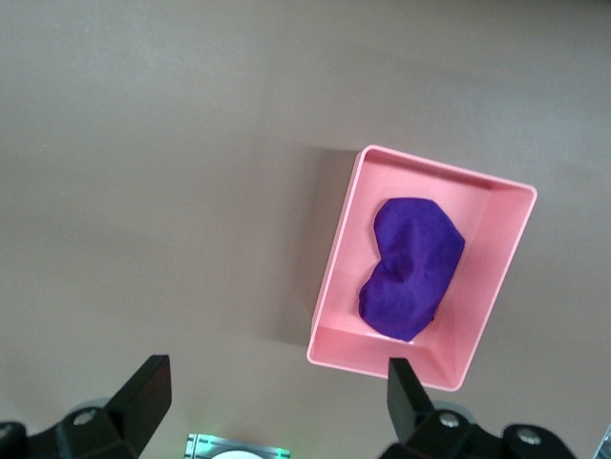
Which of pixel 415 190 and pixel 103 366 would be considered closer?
pixel 415 190

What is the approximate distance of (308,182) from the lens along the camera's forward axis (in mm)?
571

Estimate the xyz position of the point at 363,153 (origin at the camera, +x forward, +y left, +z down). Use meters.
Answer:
(0.467, -0.070, -0.098)

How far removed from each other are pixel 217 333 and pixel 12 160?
0.413 metres

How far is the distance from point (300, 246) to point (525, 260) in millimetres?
374

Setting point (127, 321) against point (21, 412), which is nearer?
point (127, 321)

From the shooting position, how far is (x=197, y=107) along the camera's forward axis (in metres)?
0.540

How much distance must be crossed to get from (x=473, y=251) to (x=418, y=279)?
0.344 ft

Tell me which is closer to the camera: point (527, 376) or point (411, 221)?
point (411, 221)

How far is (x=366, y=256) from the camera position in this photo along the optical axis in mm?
605

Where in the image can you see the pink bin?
(336, 278)

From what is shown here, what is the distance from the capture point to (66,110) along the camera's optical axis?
1.767 feet

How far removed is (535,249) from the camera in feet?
1.979

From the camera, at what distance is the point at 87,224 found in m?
0.580

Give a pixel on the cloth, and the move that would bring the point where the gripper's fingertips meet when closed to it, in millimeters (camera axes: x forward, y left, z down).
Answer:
(411, 268), offset (407, -171, -2)

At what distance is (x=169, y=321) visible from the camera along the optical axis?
0.625m

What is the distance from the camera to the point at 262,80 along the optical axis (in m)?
0.533

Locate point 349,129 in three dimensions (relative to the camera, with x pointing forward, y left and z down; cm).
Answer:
(55.2, -6.3, -15.1)

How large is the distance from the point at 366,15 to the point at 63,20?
422 millimetres
